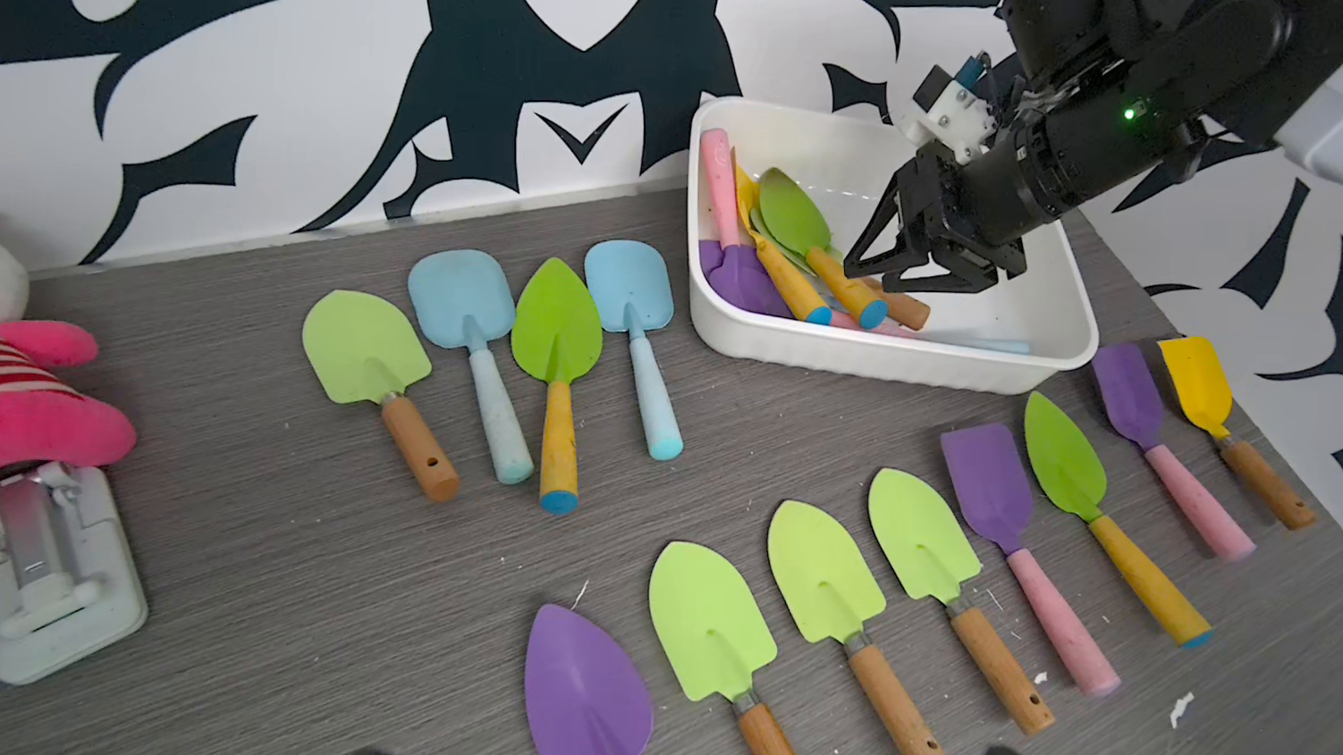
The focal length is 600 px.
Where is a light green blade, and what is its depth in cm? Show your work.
Pixel: (705, 612)
Edges: (661, 640), (753, 597)
Size in the image = √((753 - 661)² + (640 - 597)²) = 102 px
Physical size ≈ 7.0 cm
Distance = focal length · physical size / size in the image = 600 · 7.0 / 102 = 41.2 cm
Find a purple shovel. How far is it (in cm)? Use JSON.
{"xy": [586, 694], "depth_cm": 36.3}
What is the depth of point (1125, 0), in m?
0.31
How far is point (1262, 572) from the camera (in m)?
0.51
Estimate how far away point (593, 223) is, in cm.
55.1
